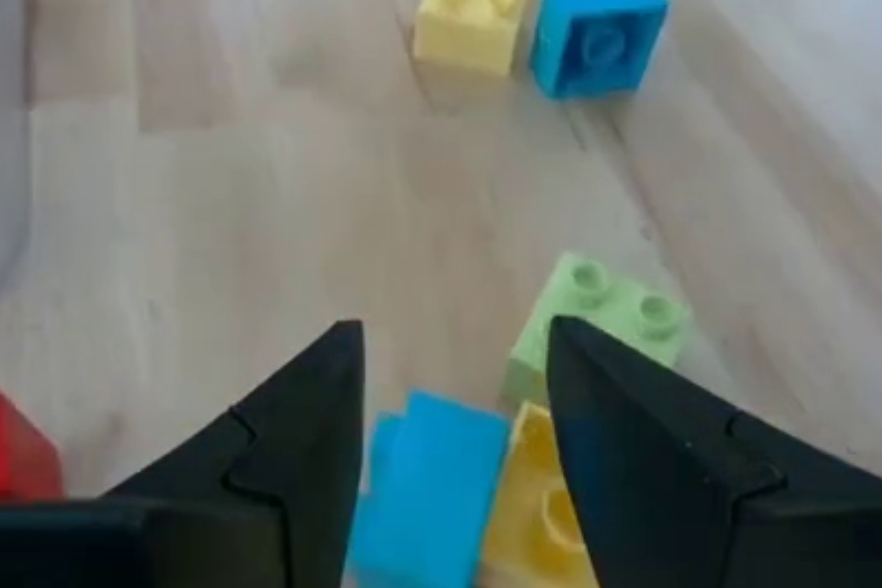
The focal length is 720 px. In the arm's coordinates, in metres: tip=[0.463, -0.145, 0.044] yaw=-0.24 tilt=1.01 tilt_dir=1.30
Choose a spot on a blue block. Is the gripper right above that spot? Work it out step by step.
Blue block: at (424, 497)
Going straight down, the gripper lands at: (445, 419)
Offset right in the image ≈ -0.005 m
Offset up in the image ≈ -0.014 m
Image right, in the arm's axes = (cos(yaw), sin(yaw)) = (cos(-0.24), sin(-0.24)) = (0.971, -0.238)
Image up, in the arm's axes = (-sin(yaw), cos(yaw)) = (0.238, 0.971)
Move = offset right × image right + offset up × image up = -0.005 × (0.971, -0.238) + (-0.014) × (0.238, 0.971) = (-0.008, -0.012) m
Target = tip + move = (0.463, -0.145) + (-0.008, -0.012) = (0.455, -0.157) m
Distance to move = √((-0.008)² + (-0.012)²) = 0.014 m
Lined up (within 0.02 m)? 0.014 < 0.02, so yes
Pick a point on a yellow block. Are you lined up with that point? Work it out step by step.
Yellow block: at (535, 524)
Going straight down, the gripper lands at: (445, 419)
Offset right in the image ≈ 0.016 m
Offset up in the image ≈ -0.016 m
Image right, in the arm's axes = (cos(yaw), sin(yaw)) = (cos(-0.24), sin(-0.24)) = (0.971, -0.238)
Image up, in the arm's axes = (-sin(yaw), cos(yaw)) = (0.238, 0.971)
Move = offset right × image right + offset up × image up = 0.016 × (0.971, -0.238) + (-0.016) × (0.238, 0.971) = (0.012, -0.019) m
Target = tip + move = (0.463, -0.145) + (0.012, -0.019) = (0.475, -0.164) m
Distance to move = √(0.012² + (-0.019)²) = 0.022 m
Lined up (within 0.02 m)? 0.022 ≥ 0.02, so no
